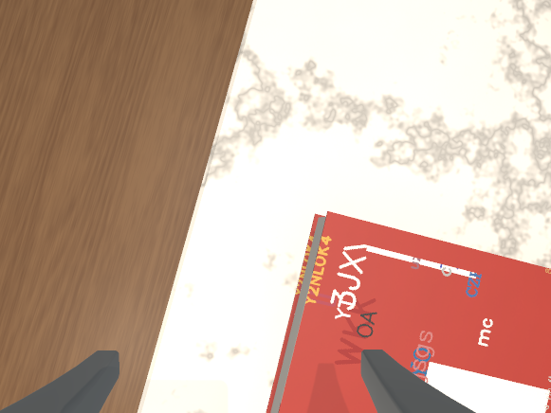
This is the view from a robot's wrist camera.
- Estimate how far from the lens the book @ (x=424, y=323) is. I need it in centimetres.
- 21.7 cm
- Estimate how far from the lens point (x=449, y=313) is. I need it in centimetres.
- 21.8 cm
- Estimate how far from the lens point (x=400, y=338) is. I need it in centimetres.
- 21.6 cm
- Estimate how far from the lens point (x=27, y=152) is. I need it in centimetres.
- 104.3 cm
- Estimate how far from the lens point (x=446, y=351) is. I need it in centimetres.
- 21.7 cm
